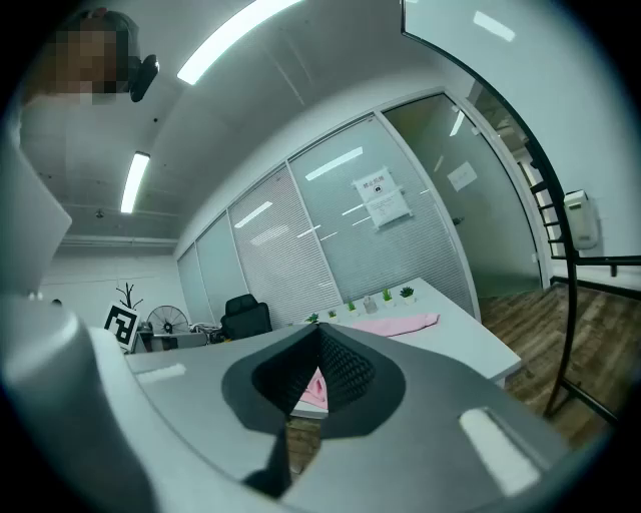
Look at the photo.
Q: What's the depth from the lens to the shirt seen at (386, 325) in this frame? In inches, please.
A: ~24 inches
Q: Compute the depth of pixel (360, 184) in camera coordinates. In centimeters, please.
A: ~128 centimeters
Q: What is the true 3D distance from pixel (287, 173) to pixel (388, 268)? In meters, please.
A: ~1.42 meters
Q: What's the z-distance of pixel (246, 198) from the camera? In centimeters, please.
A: ~180 centimeters
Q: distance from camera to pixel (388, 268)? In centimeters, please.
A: ~121 centimeters
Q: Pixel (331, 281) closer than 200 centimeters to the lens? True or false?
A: true
